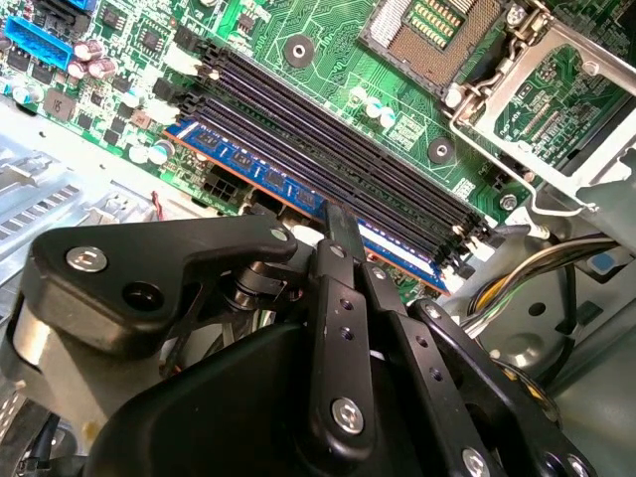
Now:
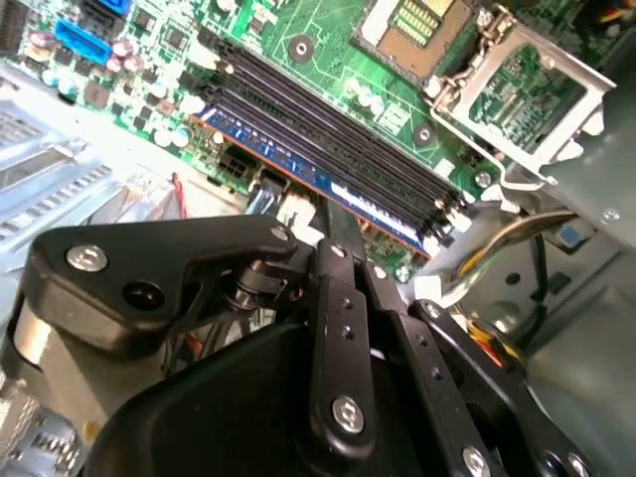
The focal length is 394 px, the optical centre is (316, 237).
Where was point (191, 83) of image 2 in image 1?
[168, 93]
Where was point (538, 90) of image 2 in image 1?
[574, 100]
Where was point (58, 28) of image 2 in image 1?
[10, 26]
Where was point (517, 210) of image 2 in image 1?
[546, 235]
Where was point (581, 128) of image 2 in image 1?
[630, 146]
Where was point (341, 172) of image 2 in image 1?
[344, 193]
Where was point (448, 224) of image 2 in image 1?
[467, 252]
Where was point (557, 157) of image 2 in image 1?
[600, 179]
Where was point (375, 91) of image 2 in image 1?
[384, 101]
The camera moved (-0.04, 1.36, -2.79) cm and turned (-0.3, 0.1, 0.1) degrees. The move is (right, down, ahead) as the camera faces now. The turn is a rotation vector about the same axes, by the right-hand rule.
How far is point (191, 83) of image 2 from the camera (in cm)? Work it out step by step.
Same point in image 1: (168, 93)
Lens distortion: small
Corrected for the turn = (168, 93) rotated by (0.3, -0.1, -0.1) degrees = (167, 91)
Shift in x = 167 - 191 = -24 px
Pixels from centre = 167 - 316 = -149 px
Depth = (focal length × move right - pixels from centre × move ahead) / shift = (394 × (-0.04) - (-149) × (-2.79)) / (-24) = (-15.76 - 415.71) / (-24) = -431.47 / (-24) = 18.0 cm
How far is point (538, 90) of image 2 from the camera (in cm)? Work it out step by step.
Same point in image 1: (574, 100)
Lens distortion: small
Corrected for the turn = (574, 100) rotated by (0.3, -0.1, -0.1) degrees = (573, 97)
Shift in x = 573 - 538 = 35 px
Pixels from centre = 573 - 316 = 257 px
Depth = (focal length × move right - pixels from centre × move ahead) / shift = (394 × (-0.04) - 257 × (-2.79)) / 35 = (-15.76 - (-717.03)) / 35 = 701.27 / 35 = 20.0 cm
